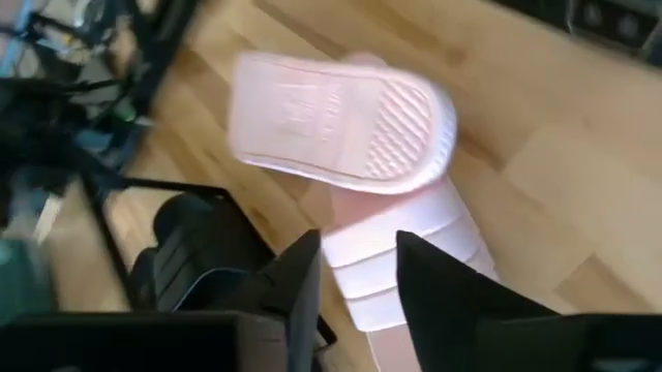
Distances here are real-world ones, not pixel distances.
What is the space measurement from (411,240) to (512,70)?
20.2 centimetres

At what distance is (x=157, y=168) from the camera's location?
18.59 inches

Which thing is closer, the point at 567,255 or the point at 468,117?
the point at 567,255

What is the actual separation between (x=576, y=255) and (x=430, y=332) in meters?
0.179

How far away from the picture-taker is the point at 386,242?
22.4 cm

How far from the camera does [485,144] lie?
241 mm

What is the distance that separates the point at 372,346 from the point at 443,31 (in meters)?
0.252

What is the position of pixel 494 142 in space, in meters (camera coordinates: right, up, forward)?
(0.115, 0.034, 0.238)

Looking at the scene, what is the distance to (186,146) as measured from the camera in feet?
1.445

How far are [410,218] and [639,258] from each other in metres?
0.129

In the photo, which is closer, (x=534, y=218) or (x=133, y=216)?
(x=534, y=218)

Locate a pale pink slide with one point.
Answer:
(370, 275)

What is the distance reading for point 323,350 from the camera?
29.1cm

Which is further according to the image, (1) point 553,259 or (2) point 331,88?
(2) point 331,88

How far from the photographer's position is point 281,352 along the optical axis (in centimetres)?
5.2

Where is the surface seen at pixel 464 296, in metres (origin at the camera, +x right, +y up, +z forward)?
(0.025, -0.021, 0.065)

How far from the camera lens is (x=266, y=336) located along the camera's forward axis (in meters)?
0.042

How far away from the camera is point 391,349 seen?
23.7 centimetres
